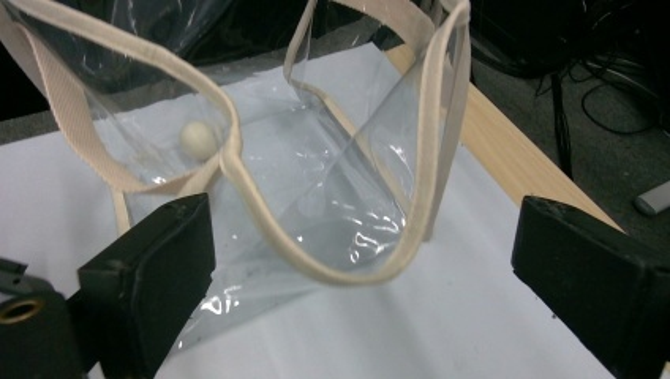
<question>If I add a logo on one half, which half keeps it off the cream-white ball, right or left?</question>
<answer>right</answer>
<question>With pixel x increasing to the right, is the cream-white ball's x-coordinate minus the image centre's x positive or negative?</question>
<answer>negative</answer>
